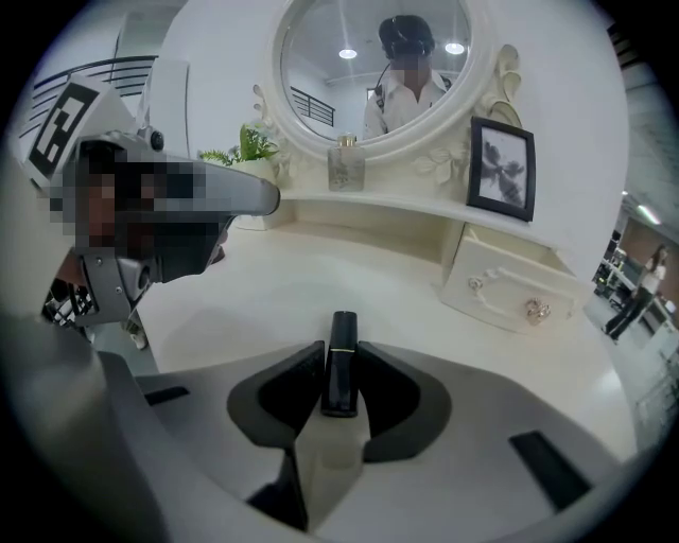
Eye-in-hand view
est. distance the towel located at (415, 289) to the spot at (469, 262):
Not in the image
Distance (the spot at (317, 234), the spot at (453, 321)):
0.289 m
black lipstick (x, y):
(345, 329)
